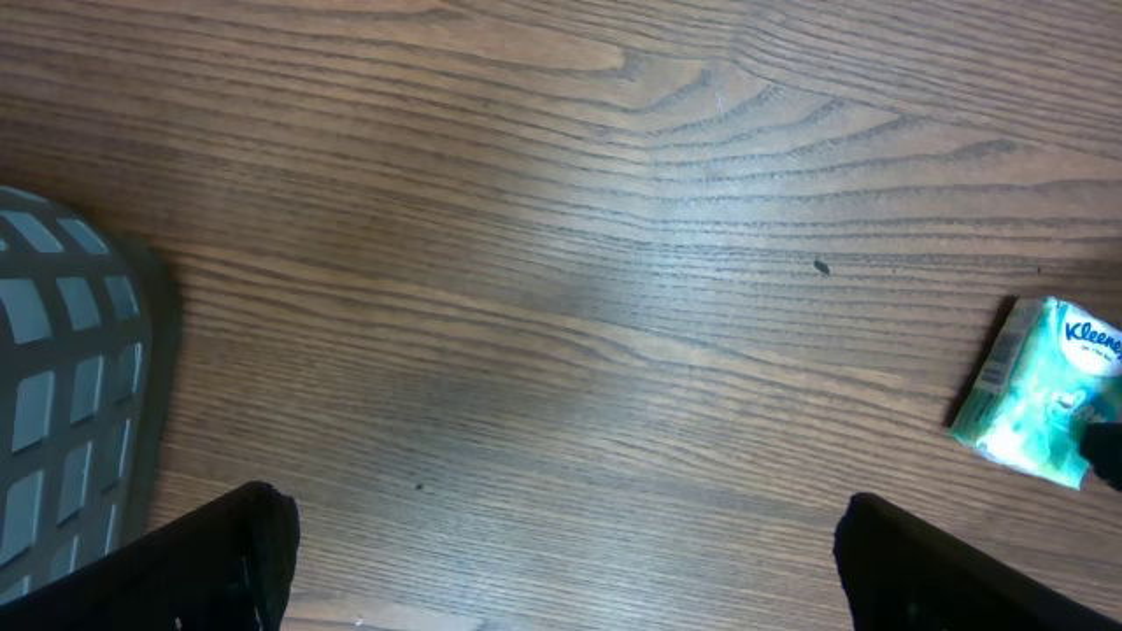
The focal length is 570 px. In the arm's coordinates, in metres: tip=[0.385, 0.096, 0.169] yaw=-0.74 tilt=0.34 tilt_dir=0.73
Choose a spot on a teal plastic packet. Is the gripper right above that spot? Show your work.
Teal plastic packet: pixel (1045, 391)
Spot straight below the gripper: (548, 344)
Gap right in the image ≈ 0.219 m
Gap up in the image ≈ -0.015 m
Image right, in the arm's axes = (cos(yaw), sin(yaw)) = (cos(-0.74), sin(-0.74)) = (0.738, -0.674)
Image up, in the arm's axes = (-sin(yaw), cos(yaw)) = (0.674, 0.738)
Move = gap right × image right + gap up × image up = 0.219 × (0.738, -0.674) + (-0.015) × (0.674, 0.738) = (0.152, -0.159) m
Target = tip + move = (0.385, 0.096) + (0.152, -0.159) = (0.537, -0.063) m
Length of the move = √(0.152² + (-0.159)²) = 0.220 m
Lined up (within 0.02 m)? 0.220 ≥ 0.02, so no
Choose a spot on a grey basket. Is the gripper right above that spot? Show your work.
Grey basket: pixel (88, 283)
Spot straight below the gripper: (548, 344)
Gap right in the image ≈ -0.156 m
Gap up in the image ≈ 0.031 m
Image right, in the arm's axes = (cos(yaw), sin(yaw)) = (cos(-0.74), sin(-0.74)) = (0.738, -0.674)
Image up, in the arm's axes = (-sin(yaw), cos(yaw)) = (0.674, 0.738)
Move = gap right × image right + gap up × image up = -0.156 × (0.738, -0.674) + 0.031 × (0.674, 0.738) = (-0.094, 0.128) m
Target = tip + move = (0.385, 0.096) + (-0.094, 0.128) = (0.291, 0.224) m
Length of the move = √((-0.094)² + 0.128²) = 0.159 m
Lined up (within 0.02 m)? 0.159 ≥ 0.02, so no
